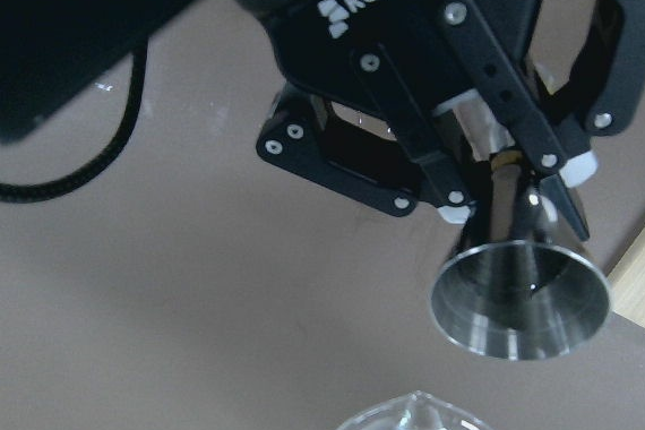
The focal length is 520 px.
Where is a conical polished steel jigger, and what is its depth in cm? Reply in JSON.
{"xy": [522, 294], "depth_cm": 18.0}
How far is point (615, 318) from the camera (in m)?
0.428
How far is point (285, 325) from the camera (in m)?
0.481
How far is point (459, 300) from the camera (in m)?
0.178
